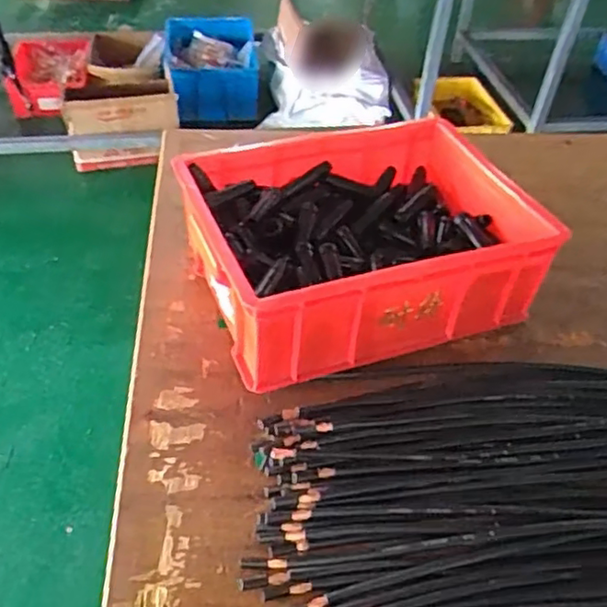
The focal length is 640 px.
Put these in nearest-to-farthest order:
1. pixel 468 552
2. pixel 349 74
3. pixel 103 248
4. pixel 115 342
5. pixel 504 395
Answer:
pixel 468 552 → pixel 504 395 → pixel 115 342 → pixel 103 248 → pixel 349 74

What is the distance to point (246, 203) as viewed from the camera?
0.817 m

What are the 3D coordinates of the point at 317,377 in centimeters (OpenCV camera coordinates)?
(1.7, 8.7, 74.7)

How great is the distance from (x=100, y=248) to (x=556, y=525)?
5.523 feet

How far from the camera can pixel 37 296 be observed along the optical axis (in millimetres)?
1856

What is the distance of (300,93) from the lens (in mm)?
2512

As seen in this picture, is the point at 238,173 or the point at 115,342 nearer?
the point at 238,173

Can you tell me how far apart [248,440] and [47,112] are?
2.085 meters

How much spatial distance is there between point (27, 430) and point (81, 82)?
5.375ft

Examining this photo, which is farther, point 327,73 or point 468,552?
point 327,73

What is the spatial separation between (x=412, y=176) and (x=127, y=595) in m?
0.666

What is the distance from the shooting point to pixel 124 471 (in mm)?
659

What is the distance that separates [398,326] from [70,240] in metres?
1.581

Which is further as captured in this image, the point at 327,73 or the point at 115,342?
the point at 327,73

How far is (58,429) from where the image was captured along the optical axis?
154.0cm

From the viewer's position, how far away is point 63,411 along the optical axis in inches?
62.12

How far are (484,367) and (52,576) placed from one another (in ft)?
3.305

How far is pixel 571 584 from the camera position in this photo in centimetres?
58.1

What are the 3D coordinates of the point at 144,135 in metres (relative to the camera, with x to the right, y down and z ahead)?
(-0.541, -0.572, 2.178)

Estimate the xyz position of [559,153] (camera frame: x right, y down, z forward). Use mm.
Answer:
(449, -264, 1121)

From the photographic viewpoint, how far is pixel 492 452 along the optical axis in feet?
2.226

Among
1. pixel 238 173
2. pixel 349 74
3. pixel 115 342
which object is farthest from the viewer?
pixel 349 74

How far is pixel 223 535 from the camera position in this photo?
0.614 metres
